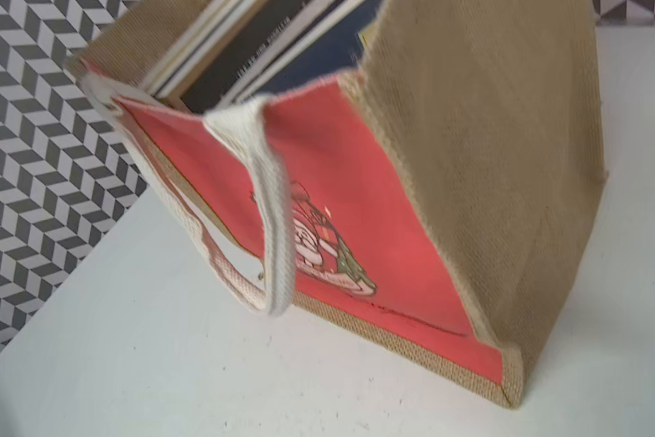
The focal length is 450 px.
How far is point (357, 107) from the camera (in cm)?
13.6
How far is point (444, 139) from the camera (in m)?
0.170
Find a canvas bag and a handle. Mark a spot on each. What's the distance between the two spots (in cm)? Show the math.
Canvas bag: at (406, 187), depth ≈ 15.4 cm
Handle: at (235, 124), depth ≈ 16.0 cm
Offset across the image ≈ 6.3 cm
Depth offset = 16.0 − 15.4 = 0.6 cm
Straight-line distance = √(offset across the image² + depth offset²) = √(6.3² + 0.6²) = 6.3 cm
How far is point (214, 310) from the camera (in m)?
0.457
